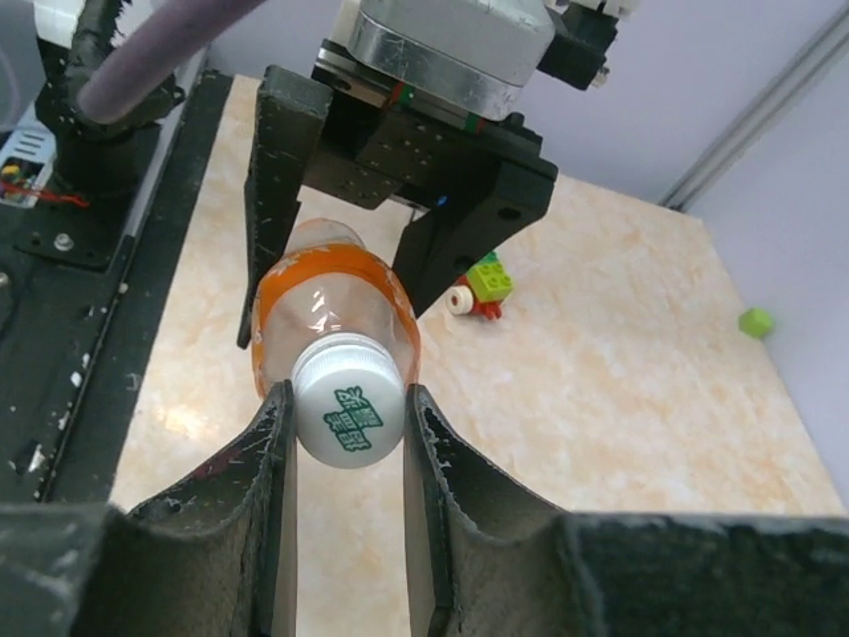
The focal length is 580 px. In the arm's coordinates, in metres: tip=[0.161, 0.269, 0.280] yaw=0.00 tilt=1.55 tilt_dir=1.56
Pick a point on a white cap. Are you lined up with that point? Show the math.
White cap: pixel (348, 416)
Where the gripper would land if lowered straight down: (357, 401)
Gap right in the image ≈ -0.004 m
Gap up in the image ≈ -0.008 m
Image right, in the arm's axes = (cos(yaw), sin(yaw)) = (cos(0.00), sin(0.00)) = (1.000, 0.000)
Image up, in the arm's axes = (-sin(yaw), cos(yaw)) = (0.000, 1.000)
Move = gap right × image right + gap up × image up = -0.004 × (1.000, 0.000) + (-0.008) × (0.000, 1.000) = (-0.004, -0.008) m
Goal = tip + move = (0.161, 0.269) + (-0.004, -0.008) = (0.157, 0.261) m
Distance to move = √((-0.004)² + (-0.008)²) = 0.009 m
Lined up (within 0.02 m)? 0.009 < 0.02, so yes
